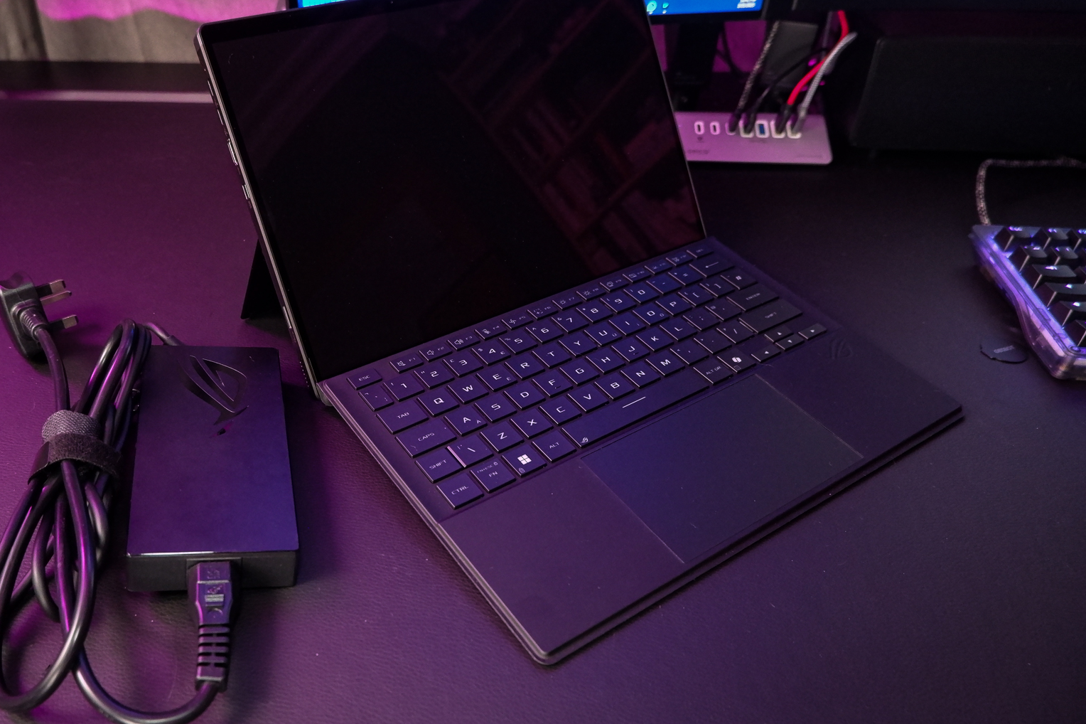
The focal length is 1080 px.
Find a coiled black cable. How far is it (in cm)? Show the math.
Pixel: (79, 543)
Edge pixels: (35, 301), (100, 711)
Apparent size = √((100 - 35)² + (711 - 301)²) = 415 px
Real size ≈ 18.8 cm
Depth = focal length × real size / apparent size = 1080 × 18.8 / 415 = 48.9 cm
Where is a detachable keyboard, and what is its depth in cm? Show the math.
Pixel: (573, 370)
Edge pixels: (364, 428), (782, 293)
Apparent size = √((782 - 364)² + (428 - 293)²) = 439 px
Real size ≈ 24.4 cm
Depth = focal length × real size / apparent size = 1080 × 24.4 / 439 = 60.0 cm
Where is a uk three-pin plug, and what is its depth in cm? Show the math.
Pixel: (29, 311)
Edge pixels: (15, 272), (42, 358)
Apparent size = √((42 - 15)² + (358 - 272)²) = 90 px
Real size ≈ 5.3 cm
Depth = focal length × real size / apparent size = 1080 × 5.3 / 90 = 63.6 cm
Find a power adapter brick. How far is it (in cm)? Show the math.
Pixel: (212, 471)
Edge pixels: (185, 588), (214, 348)
Apparent size = √((214 - 185)² + (588 - 348)²) = 242 px
Real size ≈ 11.9 cm
Depth = focal length × real size / apparent size = 1080 × 11.9 / 242 = 53.1 cm
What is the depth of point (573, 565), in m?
0.50
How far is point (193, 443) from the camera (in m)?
0.54
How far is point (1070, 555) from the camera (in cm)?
52.7
